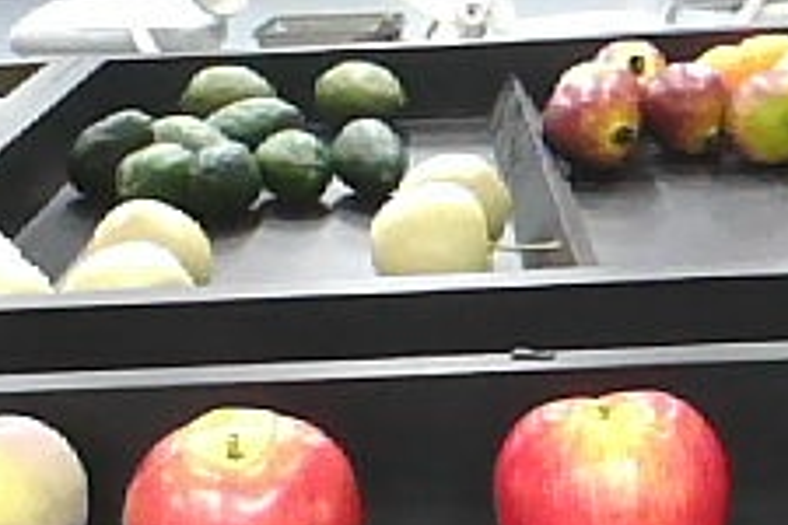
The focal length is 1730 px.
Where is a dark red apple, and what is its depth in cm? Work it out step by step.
Location: (243, 512)
Edge pixels: (124, 521), (362, 521)
Span in pixels = 362 - 124 = 238 px
Real span ≈ 9.7 cm
Distance = focal length × real span / span in pixels = 1730 × 9.7 / 238 = 70.5 cm
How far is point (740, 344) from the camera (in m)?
0.827
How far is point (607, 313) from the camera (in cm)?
91.0
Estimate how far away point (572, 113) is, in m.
1.353
